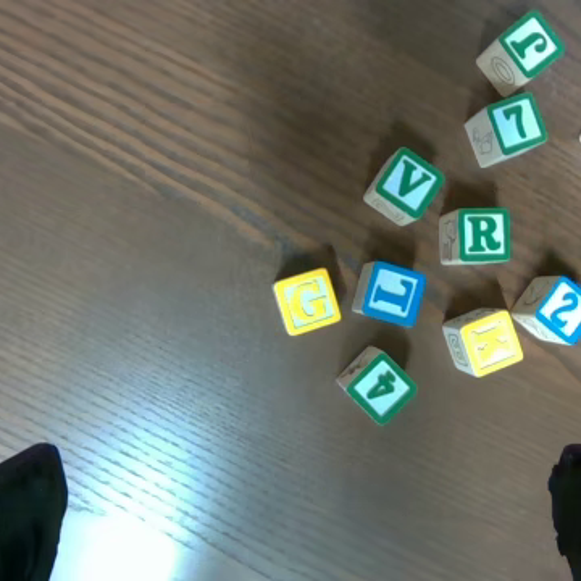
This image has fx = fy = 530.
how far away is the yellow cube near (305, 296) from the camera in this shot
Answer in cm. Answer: 28.1 cm
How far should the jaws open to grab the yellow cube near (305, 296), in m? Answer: 0.030 m
